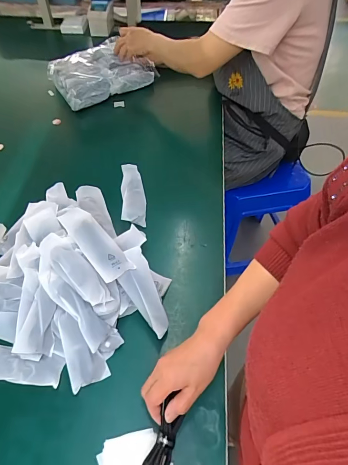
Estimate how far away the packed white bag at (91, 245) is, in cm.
54.5
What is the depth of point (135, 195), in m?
0.672
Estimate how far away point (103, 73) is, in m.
0.913
